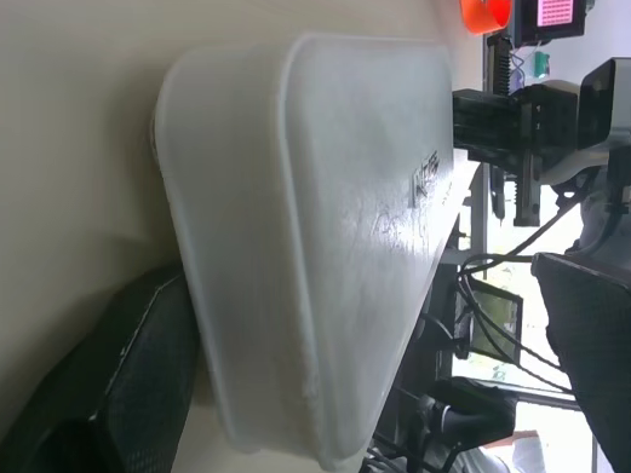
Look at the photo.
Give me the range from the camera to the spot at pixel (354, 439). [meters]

0.085m

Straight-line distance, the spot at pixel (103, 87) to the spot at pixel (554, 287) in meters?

0.092m

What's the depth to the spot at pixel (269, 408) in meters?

0.082m

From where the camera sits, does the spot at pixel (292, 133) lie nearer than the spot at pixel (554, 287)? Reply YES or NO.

YES

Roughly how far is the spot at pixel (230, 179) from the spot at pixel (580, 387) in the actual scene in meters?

0.071m

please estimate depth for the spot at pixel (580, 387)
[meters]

0.084m

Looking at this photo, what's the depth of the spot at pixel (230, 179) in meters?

0.071m

